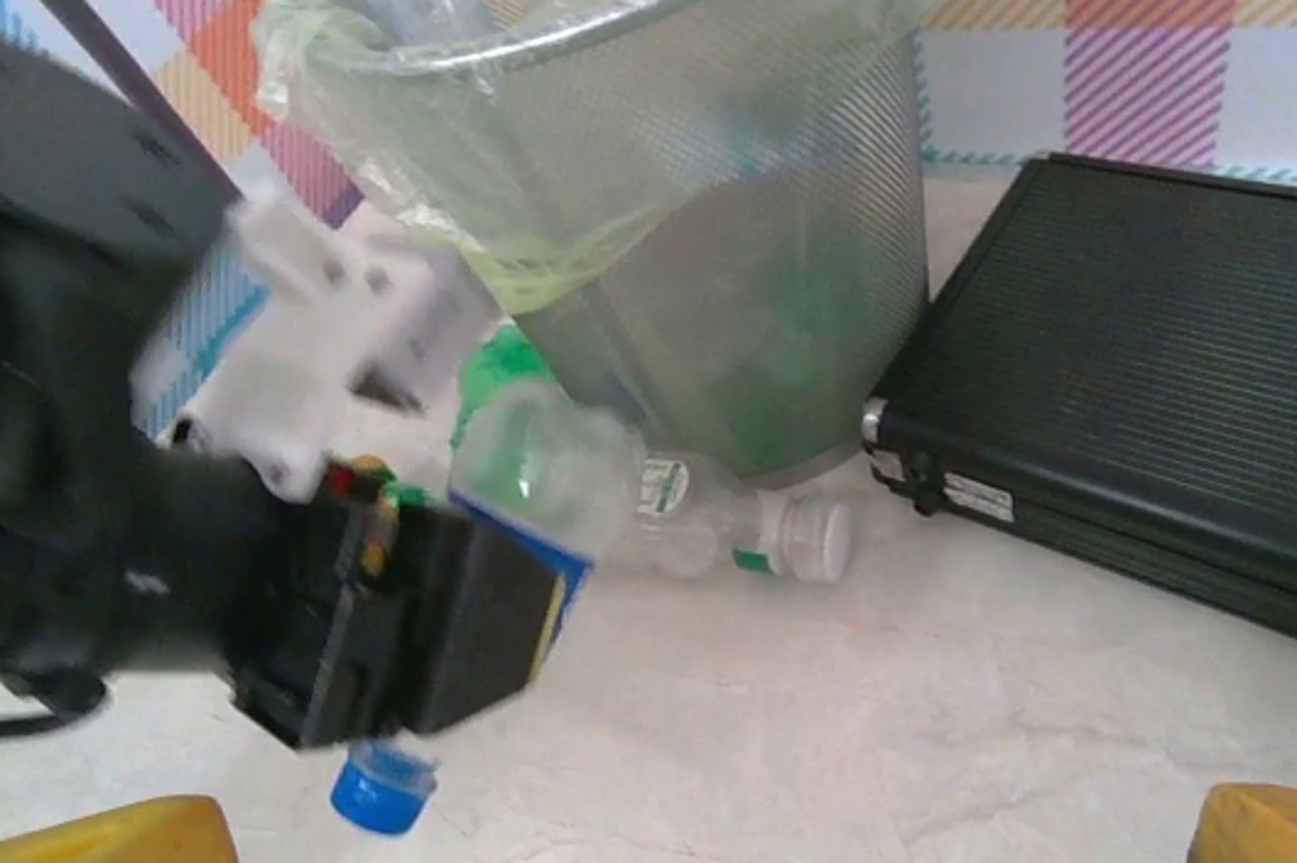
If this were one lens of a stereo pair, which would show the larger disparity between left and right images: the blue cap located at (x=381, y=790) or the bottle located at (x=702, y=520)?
The blue cap.

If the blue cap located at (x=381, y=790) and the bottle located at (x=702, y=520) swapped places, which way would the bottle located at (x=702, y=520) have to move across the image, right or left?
Left.

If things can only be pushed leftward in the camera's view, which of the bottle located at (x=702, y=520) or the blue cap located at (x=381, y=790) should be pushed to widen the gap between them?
The blue cap.

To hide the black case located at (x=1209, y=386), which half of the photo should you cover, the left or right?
Right.

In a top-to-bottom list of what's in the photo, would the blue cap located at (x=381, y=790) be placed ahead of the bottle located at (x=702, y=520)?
No.

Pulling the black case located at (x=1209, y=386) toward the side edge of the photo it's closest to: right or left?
Right.

